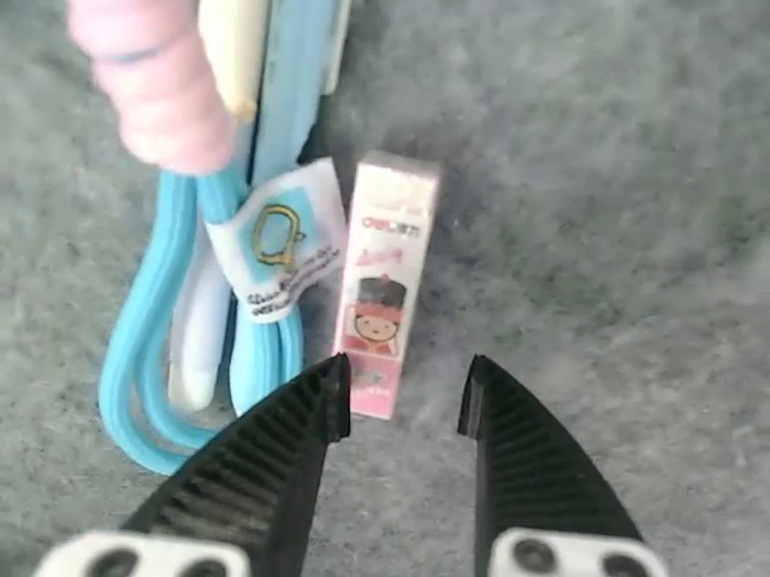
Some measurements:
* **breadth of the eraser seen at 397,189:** 1.7 cm.
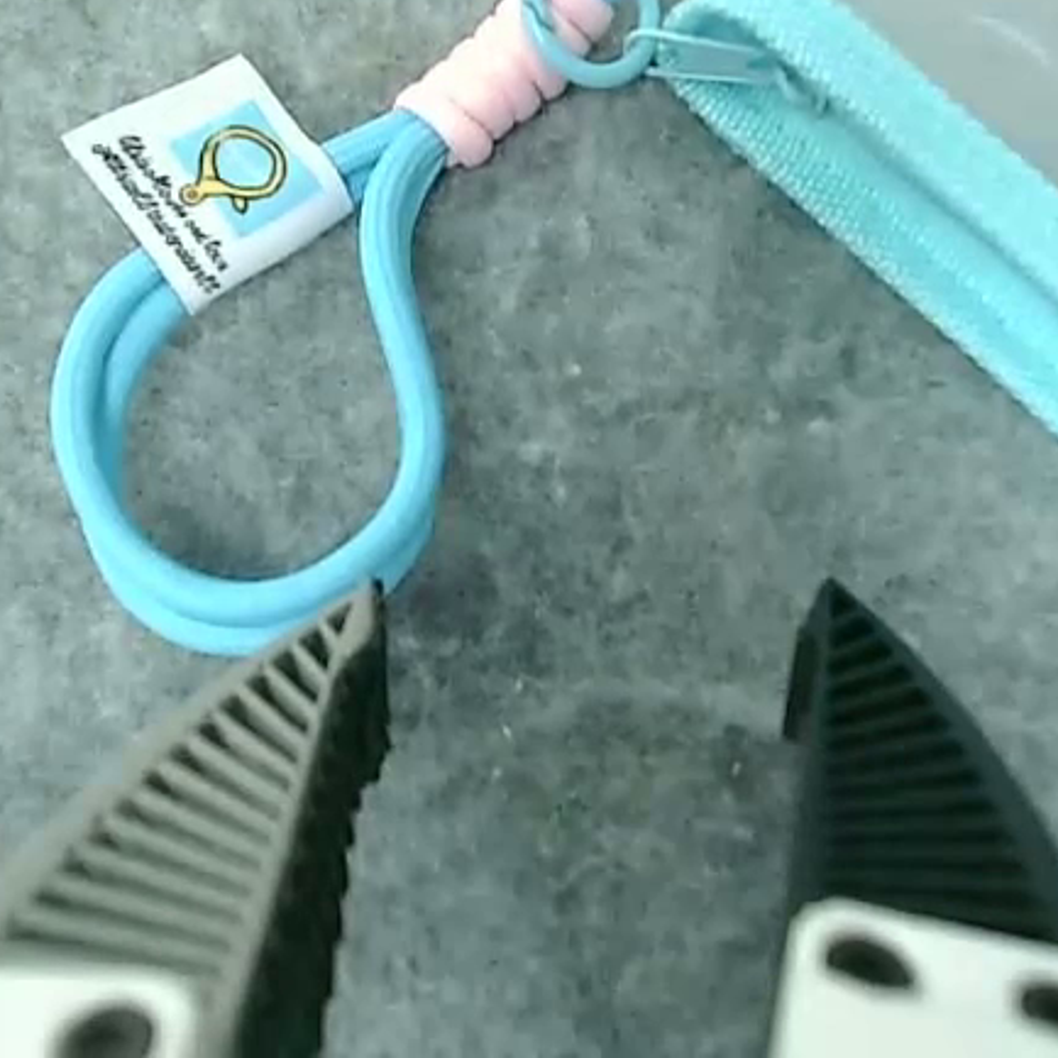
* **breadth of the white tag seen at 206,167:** 2.9 cm.
